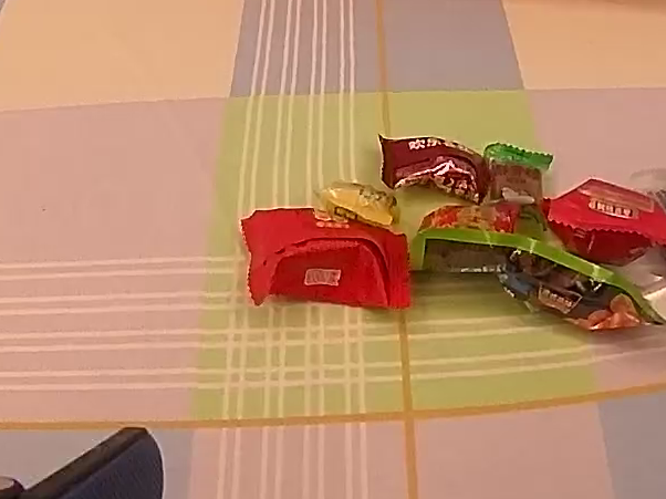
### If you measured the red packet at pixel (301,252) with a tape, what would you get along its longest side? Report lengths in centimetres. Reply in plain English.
The true length of the red packet at pixel (301,252), not its pixel size, is 6.0cm.

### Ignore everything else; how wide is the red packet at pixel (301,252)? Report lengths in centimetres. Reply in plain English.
A grasp on the red packet at pixel (301,252) requires a jaw opening of about 3.2cm.

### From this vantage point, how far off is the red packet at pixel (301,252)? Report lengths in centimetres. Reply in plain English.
The camera sees the red packet at pixel (301,252) at a depth of 30.3cm.

